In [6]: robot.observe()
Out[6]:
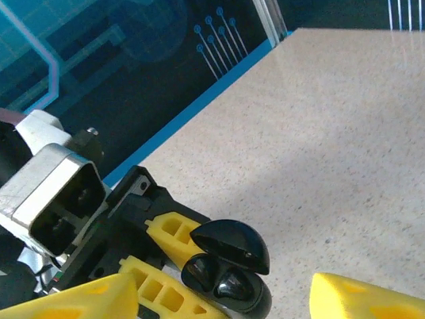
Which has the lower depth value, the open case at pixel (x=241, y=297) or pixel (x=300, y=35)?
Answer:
The open case at pixel (x=241, y=297).
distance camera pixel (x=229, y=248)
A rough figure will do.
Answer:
6 in.
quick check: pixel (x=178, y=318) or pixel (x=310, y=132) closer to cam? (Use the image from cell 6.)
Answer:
Pixel (x=178, y=318).
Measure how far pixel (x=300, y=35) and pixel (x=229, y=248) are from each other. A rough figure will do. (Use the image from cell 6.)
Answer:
29 in.
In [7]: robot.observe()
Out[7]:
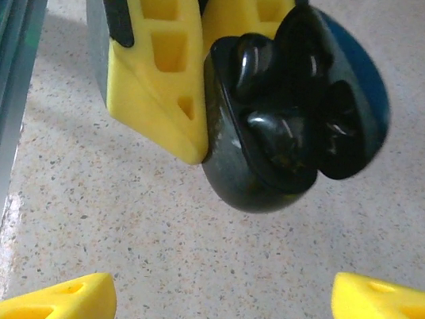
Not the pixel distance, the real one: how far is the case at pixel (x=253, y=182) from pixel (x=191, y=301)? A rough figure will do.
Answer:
8 in.
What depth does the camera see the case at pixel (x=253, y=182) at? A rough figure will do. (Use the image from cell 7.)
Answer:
3 in.
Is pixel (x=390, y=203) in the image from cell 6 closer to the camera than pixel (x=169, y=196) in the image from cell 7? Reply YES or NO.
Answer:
NO.
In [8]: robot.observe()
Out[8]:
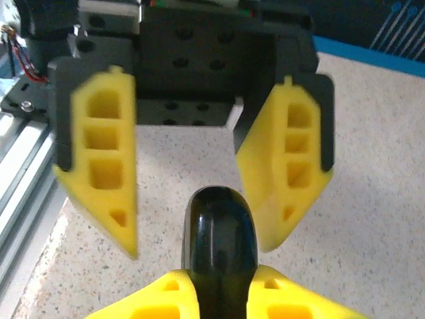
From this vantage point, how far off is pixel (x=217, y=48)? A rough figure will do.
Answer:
5 in.
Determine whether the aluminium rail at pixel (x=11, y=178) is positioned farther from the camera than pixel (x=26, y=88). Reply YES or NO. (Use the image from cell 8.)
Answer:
NO.
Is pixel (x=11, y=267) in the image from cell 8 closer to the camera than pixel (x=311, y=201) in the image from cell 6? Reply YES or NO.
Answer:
YES.
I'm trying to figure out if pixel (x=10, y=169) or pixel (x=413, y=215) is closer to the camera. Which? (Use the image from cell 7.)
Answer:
Pixel (x=10, y=169).
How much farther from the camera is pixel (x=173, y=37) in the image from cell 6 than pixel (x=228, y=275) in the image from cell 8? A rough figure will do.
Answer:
26 in.
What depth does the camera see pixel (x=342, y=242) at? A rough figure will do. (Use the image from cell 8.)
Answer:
14 in.
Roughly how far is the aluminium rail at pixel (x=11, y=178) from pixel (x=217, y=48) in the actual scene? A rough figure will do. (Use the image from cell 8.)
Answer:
12 in.
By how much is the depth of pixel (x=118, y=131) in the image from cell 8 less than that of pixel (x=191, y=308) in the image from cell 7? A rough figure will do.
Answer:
5 in.
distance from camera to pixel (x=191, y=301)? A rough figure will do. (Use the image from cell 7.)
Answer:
10 in.
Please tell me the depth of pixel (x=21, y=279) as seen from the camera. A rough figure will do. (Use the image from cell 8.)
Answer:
11 in.
